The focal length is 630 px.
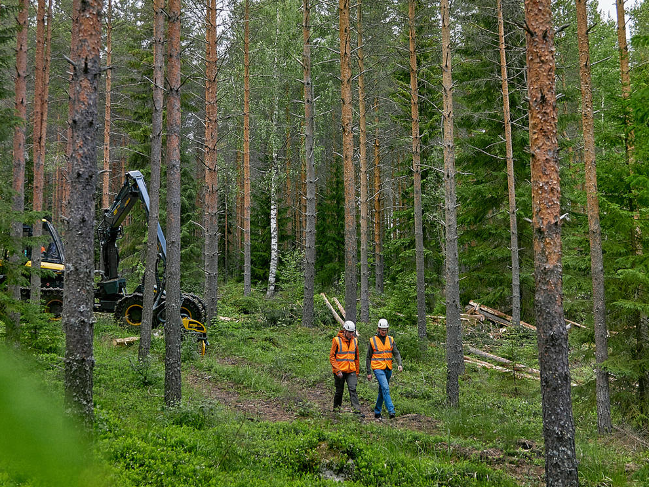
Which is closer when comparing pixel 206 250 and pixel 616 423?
pixel 616 423

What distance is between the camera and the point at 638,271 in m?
11.5

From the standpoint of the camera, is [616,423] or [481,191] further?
[481,191]

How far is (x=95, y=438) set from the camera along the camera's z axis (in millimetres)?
7709

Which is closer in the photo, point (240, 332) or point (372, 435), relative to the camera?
point (372, 435)

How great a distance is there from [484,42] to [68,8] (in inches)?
704

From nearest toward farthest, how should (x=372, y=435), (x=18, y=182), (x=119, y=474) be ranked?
1. (x=119, y=474)
2. (x=372, y=435)
3. (x=18, y=182)

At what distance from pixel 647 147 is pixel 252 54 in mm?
21800

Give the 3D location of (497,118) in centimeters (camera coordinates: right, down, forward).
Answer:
(527, -387, 1909)

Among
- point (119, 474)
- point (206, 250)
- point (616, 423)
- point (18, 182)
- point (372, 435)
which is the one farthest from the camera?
point (206, 250)

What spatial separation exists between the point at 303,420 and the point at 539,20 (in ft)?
25.4

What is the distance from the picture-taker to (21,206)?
53.0 feet

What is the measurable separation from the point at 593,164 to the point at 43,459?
1248cm

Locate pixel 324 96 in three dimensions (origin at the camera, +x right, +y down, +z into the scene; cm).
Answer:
(-2, -750, 3106)

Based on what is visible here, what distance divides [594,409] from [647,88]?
9.52 metres

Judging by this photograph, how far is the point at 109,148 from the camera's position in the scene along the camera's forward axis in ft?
66.1

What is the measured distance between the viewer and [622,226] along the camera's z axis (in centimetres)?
1265

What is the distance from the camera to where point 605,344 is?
12285 millimetres

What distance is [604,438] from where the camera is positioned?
12199 millimetres

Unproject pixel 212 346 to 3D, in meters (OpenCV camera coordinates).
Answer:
(-3.10, 2.72, 17.83)

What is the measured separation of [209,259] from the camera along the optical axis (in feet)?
65.8

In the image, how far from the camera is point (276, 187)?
105ft

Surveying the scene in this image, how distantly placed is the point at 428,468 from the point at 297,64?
24733 millimetres
